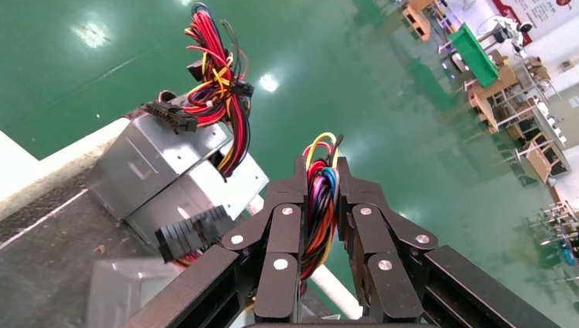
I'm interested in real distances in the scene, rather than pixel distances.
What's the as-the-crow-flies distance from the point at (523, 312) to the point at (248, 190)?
0.320 metres

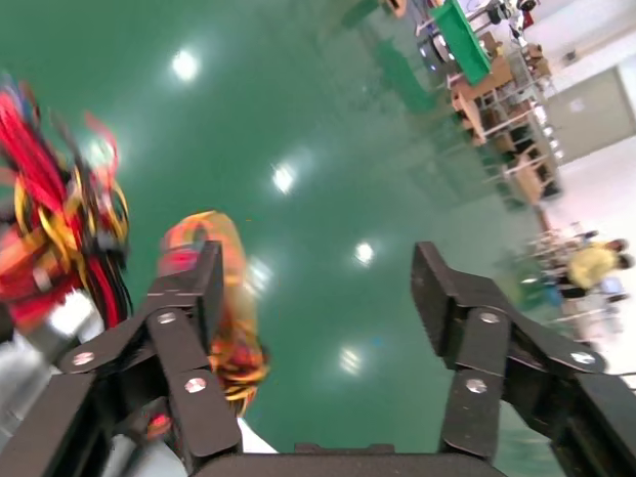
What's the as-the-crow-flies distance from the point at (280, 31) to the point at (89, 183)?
2.713 metres

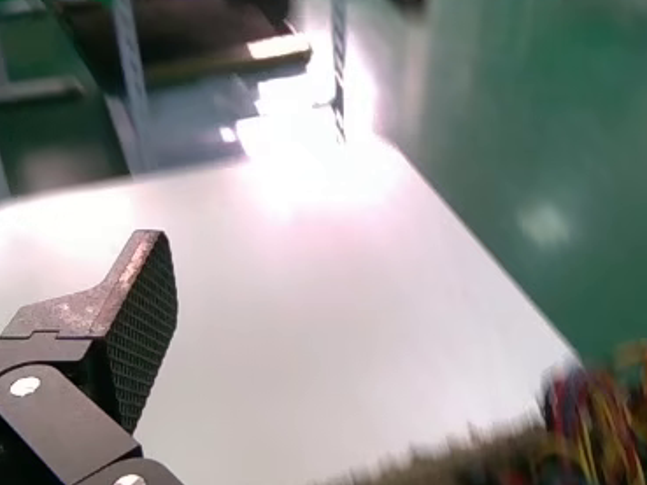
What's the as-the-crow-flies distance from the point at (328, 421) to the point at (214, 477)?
0.105 metres

